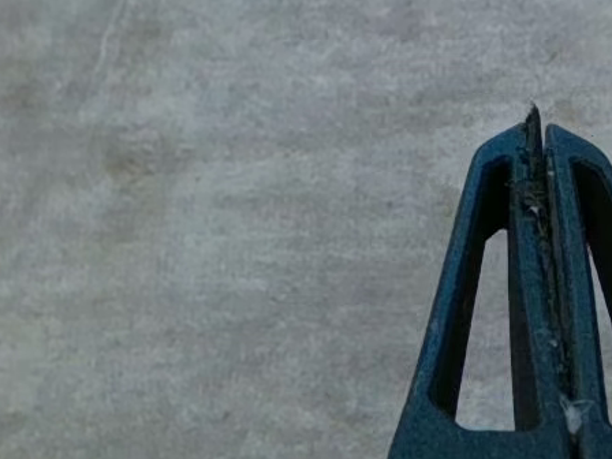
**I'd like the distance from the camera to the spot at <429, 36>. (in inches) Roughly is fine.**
30

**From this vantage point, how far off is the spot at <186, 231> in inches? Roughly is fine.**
30

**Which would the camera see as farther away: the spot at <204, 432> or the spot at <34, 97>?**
spot at <34, 97>

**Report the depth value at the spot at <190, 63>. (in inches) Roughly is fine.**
32

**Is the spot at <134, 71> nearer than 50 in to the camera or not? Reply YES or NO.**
YES.

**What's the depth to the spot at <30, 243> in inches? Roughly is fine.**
31

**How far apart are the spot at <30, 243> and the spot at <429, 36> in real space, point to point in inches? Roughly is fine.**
15

